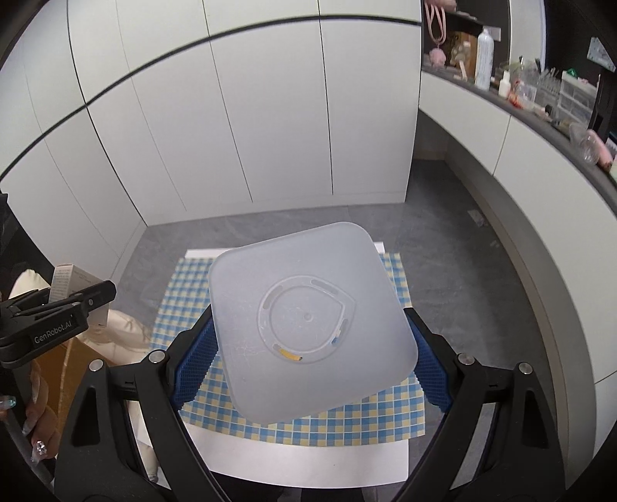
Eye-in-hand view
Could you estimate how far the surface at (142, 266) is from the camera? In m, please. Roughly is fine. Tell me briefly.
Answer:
Roughly 1.25m from the viewpoint.
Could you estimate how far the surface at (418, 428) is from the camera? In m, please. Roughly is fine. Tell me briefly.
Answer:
Roughly 0.30m from the viewpoint.
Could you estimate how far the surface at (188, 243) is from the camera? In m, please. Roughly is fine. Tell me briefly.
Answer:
Roughly 1.33m from the viewpoint.
